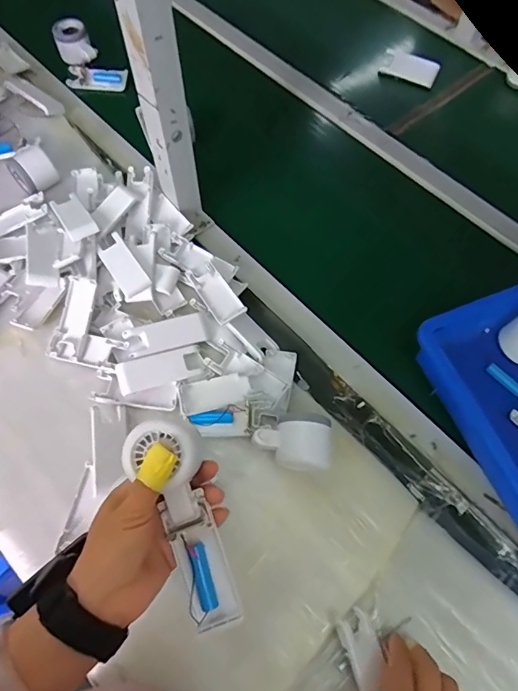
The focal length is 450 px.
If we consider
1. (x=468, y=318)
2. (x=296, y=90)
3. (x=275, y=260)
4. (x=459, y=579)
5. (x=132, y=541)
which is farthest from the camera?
(x=275, y=260)

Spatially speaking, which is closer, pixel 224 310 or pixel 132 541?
pixel 132 541

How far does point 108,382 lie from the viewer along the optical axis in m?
0.55

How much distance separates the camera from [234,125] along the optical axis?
732 millimetres

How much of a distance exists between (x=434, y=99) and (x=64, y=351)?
759 mm

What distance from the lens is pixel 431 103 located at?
812mm

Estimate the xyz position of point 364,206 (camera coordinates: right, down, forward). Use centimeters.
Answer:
(19.0, -25.0, 81.7)

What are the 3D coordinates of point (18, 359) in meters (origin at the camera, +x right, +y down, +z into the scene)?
(-0.301, 0.017, 0.570)

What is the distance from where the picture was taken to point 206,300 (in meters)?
0.59

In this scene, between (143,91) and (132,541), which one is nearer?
(132,541)

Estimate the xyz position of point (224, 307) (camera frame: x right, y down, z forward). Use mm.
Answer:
(-44, -50, 586)

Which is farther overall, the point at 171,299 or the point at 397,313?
the point at 397,313

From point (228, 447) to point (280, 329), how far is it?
0.561ft

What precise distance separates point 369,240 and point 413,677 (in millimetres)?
658

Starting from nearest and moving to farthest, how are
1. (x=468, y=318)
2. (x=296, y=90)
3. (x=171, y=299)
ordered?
(x=468, y=318) < (x=171, y=299) < (x=296, y=90)

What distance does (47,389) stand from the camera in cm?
55.6

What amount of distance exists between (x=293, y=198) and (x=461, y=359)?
421 mm

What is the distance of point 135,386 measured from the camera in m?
0.53

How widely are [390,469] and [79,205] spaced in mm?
534

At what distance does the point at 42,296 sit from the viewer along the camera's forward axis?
0.60 m

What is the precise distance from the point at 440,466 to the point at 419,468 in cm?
2.5

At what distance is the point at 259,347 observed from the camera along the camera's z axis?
0.57m

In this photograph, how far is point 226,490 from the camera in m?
0.51
